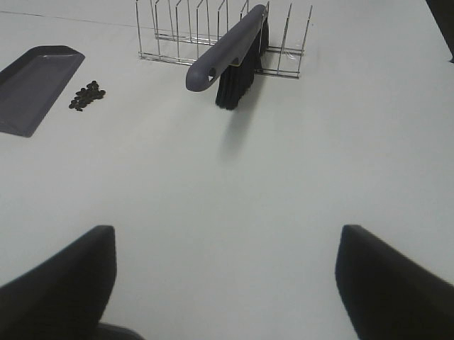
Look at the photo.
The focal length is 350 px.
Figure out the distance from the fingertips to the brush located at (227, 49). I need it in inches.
15.1 in
